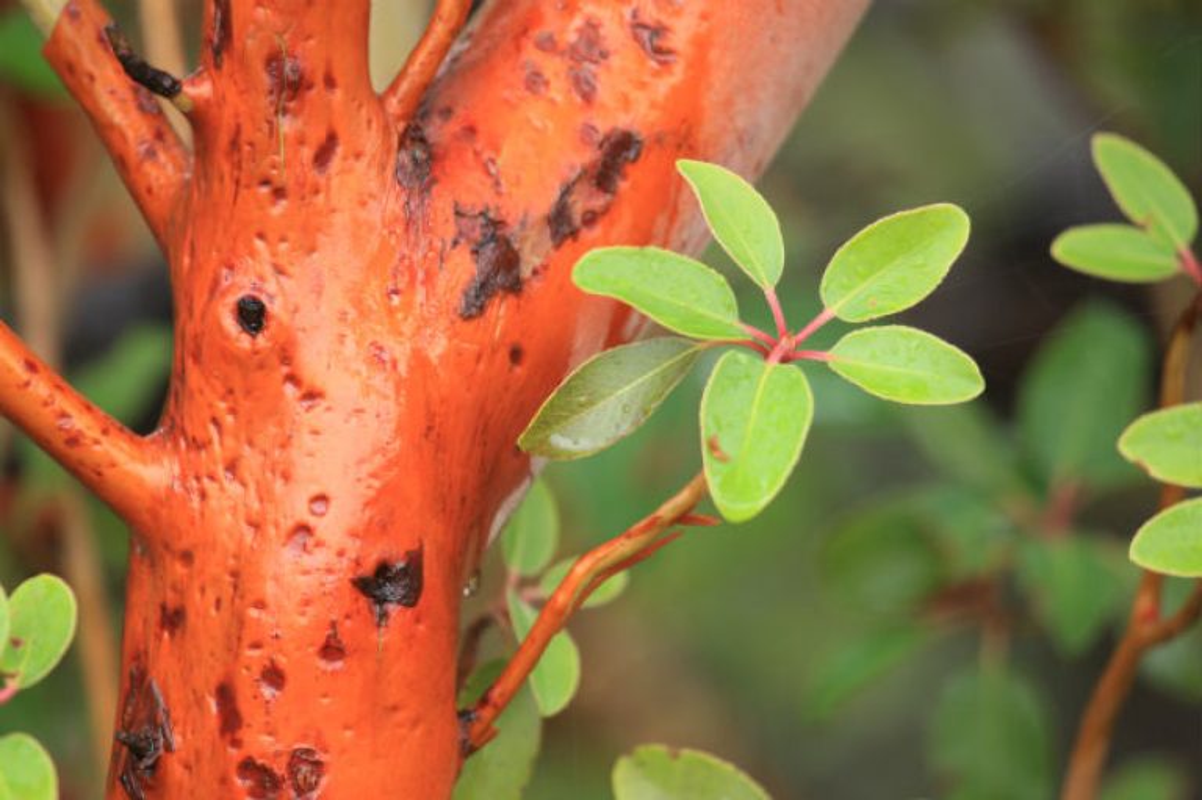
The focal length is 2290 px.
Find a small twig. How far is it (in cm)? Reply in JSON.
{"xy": [576, 597], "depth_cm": 63.4}
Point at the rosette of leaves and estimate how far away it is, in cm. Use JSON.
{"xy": [755, 356], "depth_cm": 60.3}
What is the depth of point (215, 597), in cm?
60.9
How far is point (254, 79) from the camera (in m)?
0.61
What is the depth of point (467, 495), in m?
0.63
